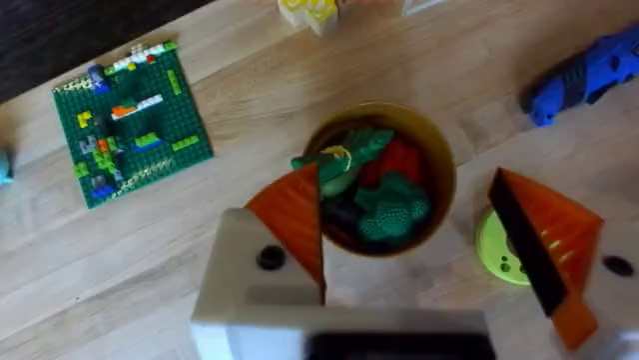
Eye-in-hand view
Tell me if the green brick plate located at (131, 119) would slide into a 0.4 metres opening without touching the sides. yes
As seen in the photo, which lies farther from the camera: the dark-green vegetable located at (355, 150) or the green brick plate located at (131, 119)? Tell me briefly. The green brick plate is deeper.
